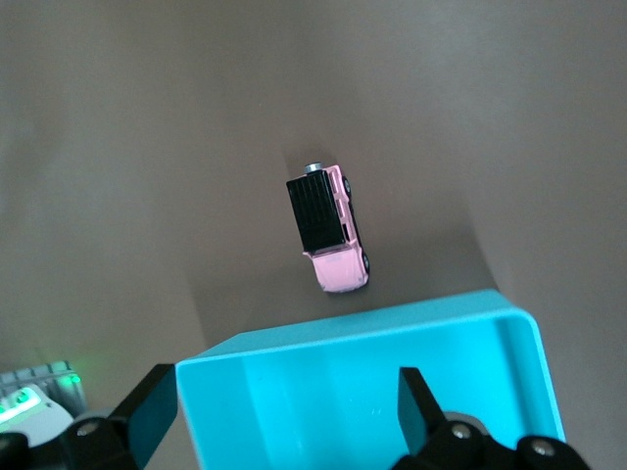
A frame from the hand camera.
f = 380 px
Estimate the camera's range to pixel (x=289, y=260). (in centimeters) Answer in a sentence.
It's 39.6 centimetres away.
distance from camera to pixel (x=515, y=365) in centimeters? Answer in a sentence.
It's roughly 33.7 centimetres from the lens.
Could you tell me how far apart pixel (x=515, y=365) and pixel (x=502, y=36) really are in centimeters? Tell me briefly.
Roughly 28.7 centimetres in a straight line.
